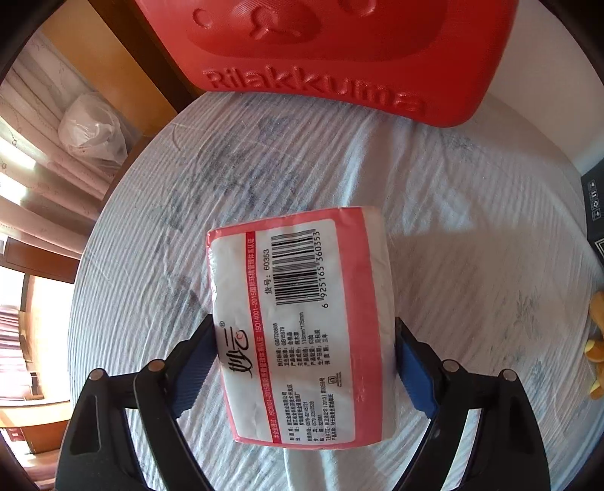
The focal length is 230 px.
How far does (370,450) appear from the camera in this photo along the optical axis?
0.370 ft

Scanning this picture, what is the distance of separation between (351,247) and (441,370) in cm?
6.1

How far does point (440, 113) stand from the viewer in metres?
0.120

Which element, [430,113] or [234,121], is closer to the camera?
[430,113]

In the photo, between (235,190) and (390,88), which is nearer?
(390,88)

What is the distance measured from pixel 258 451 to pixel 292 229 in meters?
0.159

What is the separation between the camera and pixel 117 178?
491mm

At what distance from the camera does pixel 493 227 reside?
131 millimetres

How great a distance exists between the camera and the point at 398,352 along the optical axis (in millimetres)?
88

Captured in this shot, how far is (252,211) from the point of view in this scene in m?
0.164

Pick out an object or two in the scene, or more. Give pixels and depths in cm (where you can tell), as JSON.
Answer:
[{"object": "red Rilakkuma case", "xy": [340, 49]}, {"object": "pink-and-white tissue pack", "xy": [298, 287], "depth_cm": 9.4}, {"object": "striped white tablecloth", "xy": [472, 264], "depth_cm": 12.9}]

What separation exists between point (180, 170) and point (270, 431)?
8.52 inches

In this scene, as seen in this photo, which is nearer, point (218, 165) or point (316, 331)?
point (316, 331)

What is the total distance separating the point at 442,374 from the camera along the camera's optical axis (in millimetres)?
63

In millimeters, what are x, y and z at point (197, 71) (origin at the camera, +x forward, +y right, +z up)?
(156, -102, 179)

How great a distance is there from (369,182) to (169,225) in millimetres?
165

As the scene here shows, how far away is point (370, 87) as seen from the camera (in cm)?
12.7

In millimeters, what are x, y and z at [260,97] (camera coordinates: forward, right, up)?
(193, -42, 159)
